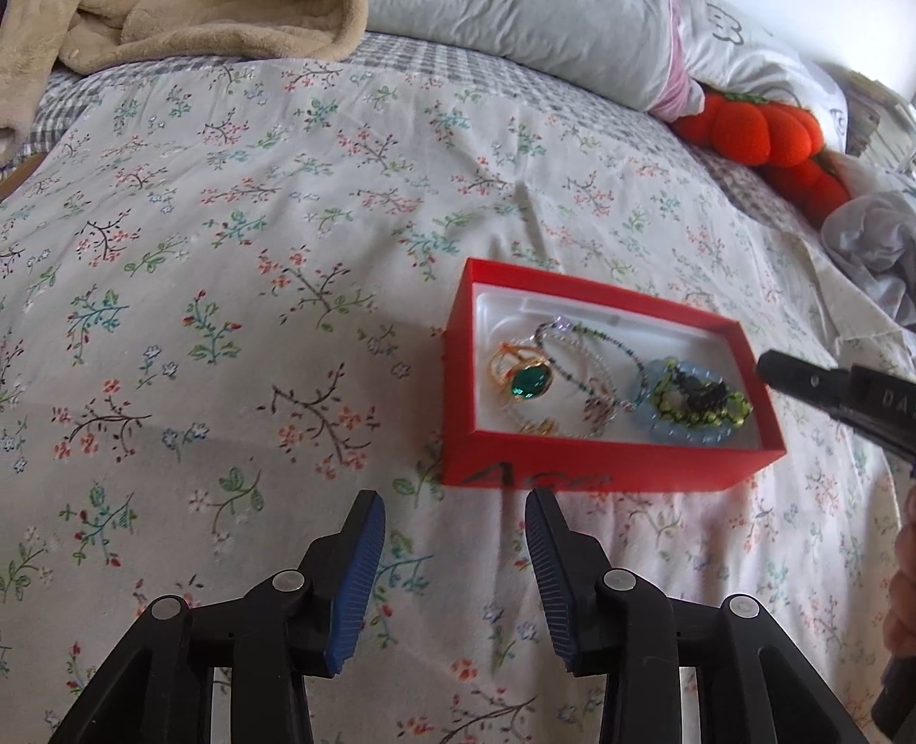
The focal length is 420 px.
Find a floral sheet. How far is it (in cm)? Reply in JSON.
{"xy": [230, 262], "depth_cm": 22.4}
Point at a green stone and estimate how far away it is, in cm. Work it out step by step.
Pixel: (529, 383)
Endpoints: (510, 389), (550, 376)
Apparent size = √((550 - 510)² + (389 - 376)²) = 42 px
Actual size ≈ 1.8 cm
Distance = focal length × actual size / apparent size = 420 × 1.8 / 42 = 18.0 cm
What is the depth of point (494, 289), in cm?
20.6
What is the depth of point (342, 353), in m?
0.209
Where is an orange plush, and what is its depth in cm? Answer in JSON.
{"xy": [774, 138], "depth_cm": 51.6}
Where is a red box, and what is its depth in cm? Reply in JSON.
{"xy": [478, 458], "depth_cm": 16.7}
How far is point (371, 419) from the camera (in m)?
0.198
